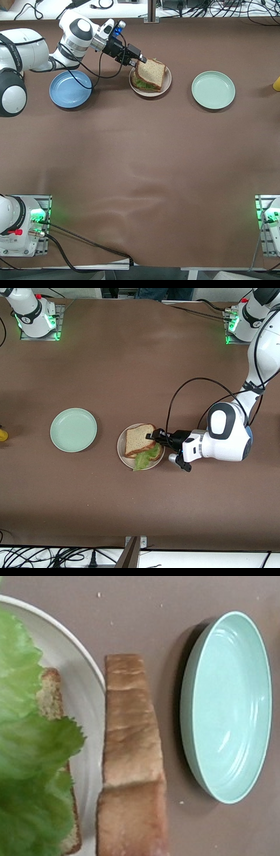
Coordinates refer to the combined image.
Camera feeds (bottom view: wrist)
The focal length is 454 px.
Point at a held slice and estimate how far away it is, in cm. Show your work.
Position in the image: (133, 807)
Opposite edges: (99, 794), (166, 794)
Span in the image = 166 - 99 = 67 px
True span: about 2.0 cm
Depth = focal length * true span / span in the image = 454 * 2.0 / 67 = 13.6 cm
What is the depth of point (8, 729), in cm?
20.9
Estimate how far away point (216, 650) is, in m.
0.47
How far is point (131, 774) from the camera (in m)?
0.14
